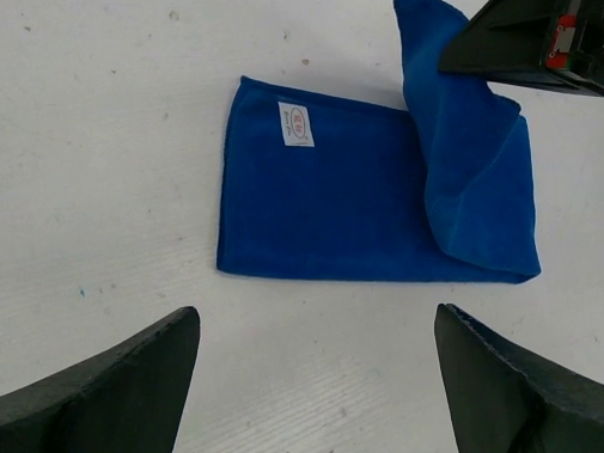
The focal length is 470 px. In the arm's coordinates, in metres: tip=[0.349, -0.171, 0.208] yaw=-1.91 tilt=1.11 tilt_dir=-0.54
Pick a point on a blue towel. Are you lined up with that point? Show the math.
Blue towel: at (342, 189)
Spot straight below the gripper: (218, 328)
Gap right in the image: about 0.089 m
Gap up in the image: about 0.111 m
Image right, in the arm's axes = (cos(yaw), sin(yaw)) = (cos(-1.91), sin(-1.91)) = (-0.333, -0.943)
Image up, in the arm's axes = (-sin(yaw), cos(yaw)) = (0.943, -0.333)
Move = gap right * image right + gap up * image up = 0.089 * (-0.333, -0.943) + 0.111 * (0.943, -0.333) = (0.075, -0.121) m
New position = tip + move = (0.349, -0.171) + (0.075, -0.121) = (0.424, -0.292) m
Length of the move = sqrt(0.075^2 + (-0.121)^2) = 0.142 m
Lined up (within 0.02 m)? 0.142 >= 0.02, so no
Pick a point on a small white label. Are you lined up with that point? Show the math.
Small white label: at (294, 117)
Spot straight below the gripper: (218, 328)
Gap right in the image: about 0.048 m
Gap up in the image: about 0.165 m
Image right, in the arm's axes = (cos(yaw), sin(yaw)) = (cos(-1.91), sin(-1.91)) = (-0.333, -0.943)
Image up, in the arm's axes = (-sin(yaw), cos(yaw)) = (0.943, -0.333)
Move = gap right * image right + gap up * image up = 0.048 * (-0.333, -0.943) + 0.165 * (0.943, -0.333) = (0.140, -0.100) m
New position = tip + move = (0.349, -0.171) + (0.140, -0.100) = (0.489, -0.271) m
Length of the move = sqrt(0.140^2 + (-0.100)^2) = 0.172 m
Lined up (within 0.02 m)? 0.172 >= 0.02, so no
